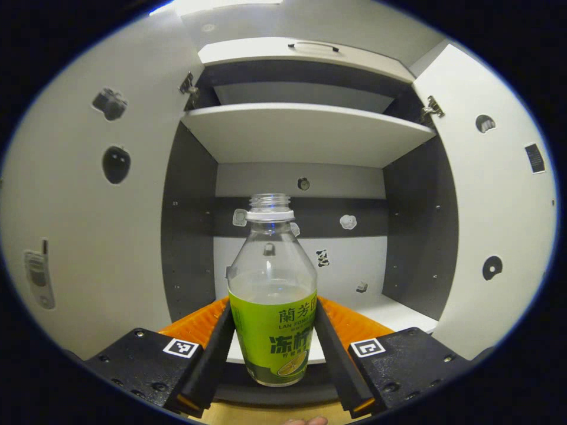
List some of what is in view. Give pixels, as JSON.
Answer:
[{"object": "uncapped clear bottle", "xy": [272, 331]}]

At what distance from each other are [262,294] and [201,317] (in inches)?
1.96

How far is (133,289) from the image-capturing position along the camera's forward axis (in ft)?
0.45

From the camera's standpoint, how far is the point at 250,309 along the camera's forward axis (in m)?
0.10

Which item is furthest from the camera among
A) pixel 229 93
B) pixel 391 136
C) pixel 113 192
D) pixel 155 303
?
pixel 229 93

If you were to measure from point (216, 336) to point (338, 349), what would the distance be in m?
0.07

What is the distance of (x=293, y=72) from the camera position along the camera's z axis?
305mm

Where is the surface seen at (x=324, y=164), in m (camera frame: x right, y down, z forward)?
(0.117, -0.154, 0.509)

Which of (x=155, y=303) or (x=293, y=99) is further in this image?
(x=293, y=99)

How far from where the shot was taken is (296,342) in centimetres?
10.1

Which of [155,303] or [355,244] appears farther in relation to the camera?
[355,244]

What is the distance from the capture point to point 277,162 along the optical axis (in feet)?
1.66

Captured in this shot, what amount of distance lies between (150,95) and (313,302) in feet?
0.95

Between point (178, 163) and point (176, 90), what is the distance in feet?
0.46

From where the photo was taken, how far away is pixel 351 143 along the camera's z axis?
1.240 feet

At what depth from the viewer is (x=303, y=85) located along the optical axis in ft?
1.17

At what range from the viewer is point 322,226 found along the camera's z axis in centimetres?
48.7

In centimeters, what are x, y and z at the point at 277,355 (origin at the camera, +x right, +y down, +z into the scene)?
(-0.2, 11.4, 9.7)
